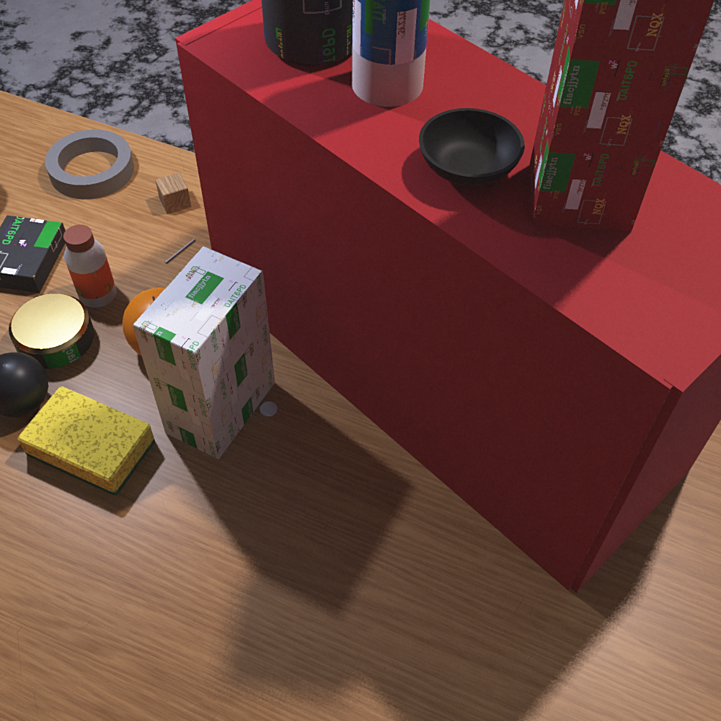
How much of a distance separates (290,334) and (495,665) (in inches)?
15.67

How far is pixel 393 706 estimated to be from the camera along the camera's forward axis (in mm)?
758

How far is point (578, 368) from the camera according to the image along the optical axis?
24.43 inches

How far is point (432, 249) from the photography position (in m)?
0.671

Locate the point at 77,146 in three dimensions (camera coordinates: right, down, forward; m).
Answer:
(-0.372, -0.281, 1.167)

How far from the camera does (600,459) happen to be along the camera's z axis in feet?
2.177

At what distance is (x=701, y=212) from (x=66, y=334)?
644mm

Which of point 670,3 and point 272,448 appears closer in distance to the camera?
point 670,3

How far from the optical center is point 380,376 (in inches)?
33.73

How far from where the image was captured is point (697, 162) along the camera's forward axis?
215.8cm

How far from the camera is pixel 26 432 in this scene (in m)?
0.879

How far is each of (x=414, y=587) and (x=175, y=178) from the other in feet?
1.941

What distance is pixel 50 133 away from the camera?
1.204m

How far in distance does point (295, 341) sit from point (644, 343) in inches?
17.95

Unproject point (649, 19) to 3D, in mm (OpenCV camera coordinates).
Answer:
(168, -197, 514)

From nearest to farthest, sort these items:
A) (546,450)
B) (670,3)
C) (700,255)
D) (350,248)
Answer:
(670,3) → (700,255) → (546,450) → (350,248)

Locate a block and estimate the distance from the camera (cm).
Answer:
[173,192], 109.2 cm

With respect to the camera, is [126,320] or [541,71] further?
[541,71]
